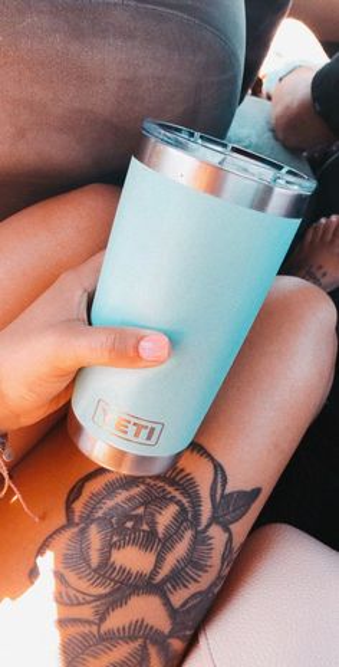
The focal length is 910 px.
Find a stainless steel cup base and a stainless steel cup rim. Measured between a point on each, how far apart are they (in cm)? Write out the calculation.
Stainless steel cup base: pixel (117, 454), depth ≈ 52.3 cm
Stainless steel cup rim: pixel (224, 170), depth ≈ 42.8 cm
Difference in the image plane ≈ 15.7 cm
Depth difference = 52.3 − 42.8 = 9.5 cm
Straight-line distance = √(difference in the image plane² + depth difference²) = √(15.7² + 9.5²) = 18.4 cm
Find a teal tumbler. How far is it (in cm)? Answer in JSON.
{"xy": [181, 288], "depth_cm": 45.7}
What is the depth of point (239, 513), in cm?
62.4
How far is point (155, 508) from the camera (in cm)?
61.7
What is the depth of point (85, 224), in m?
0.633
